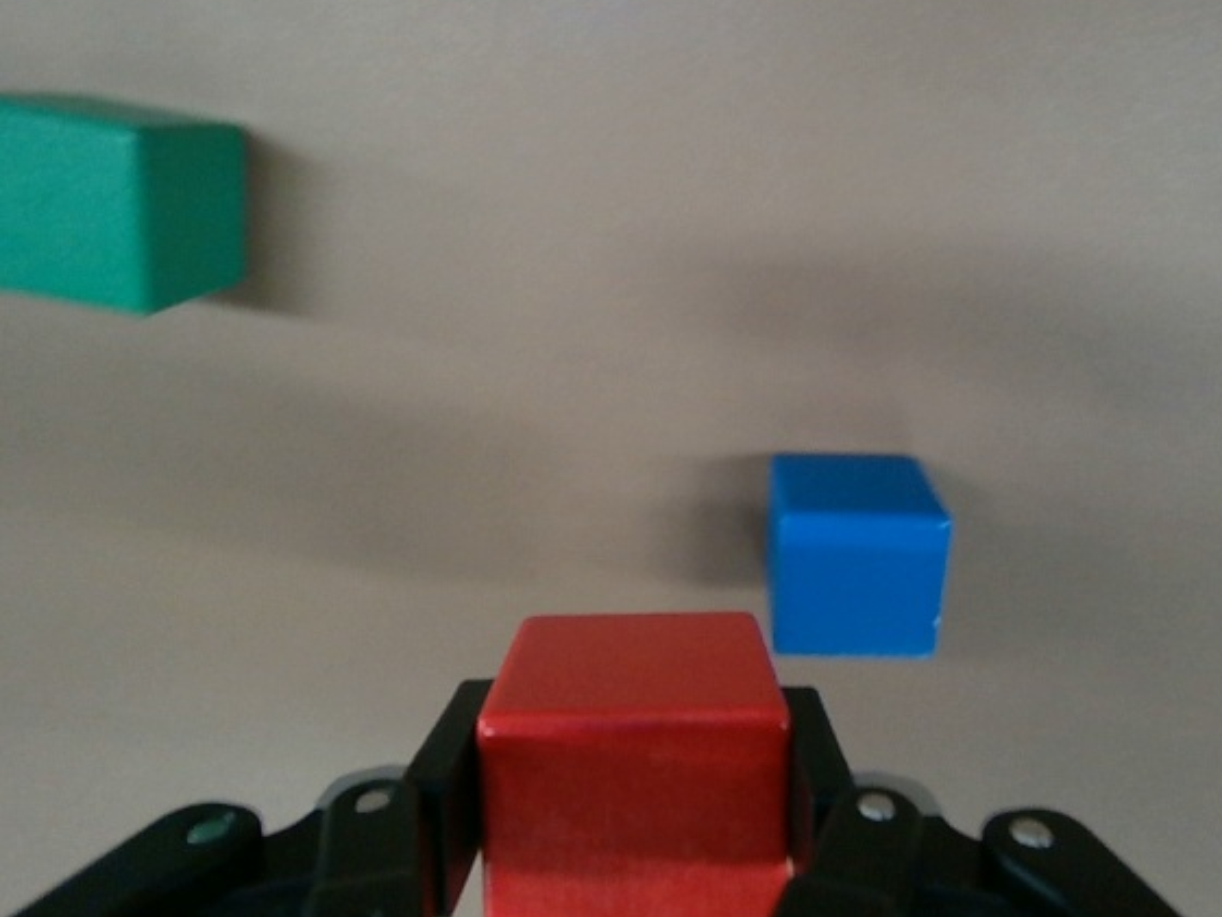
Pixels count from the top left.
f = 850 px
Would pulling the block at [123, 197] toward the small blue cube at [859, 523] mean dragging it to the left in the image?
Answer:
no
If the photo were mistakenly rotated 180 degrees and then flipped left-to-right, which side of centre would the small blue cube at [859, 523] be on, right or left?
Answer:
right
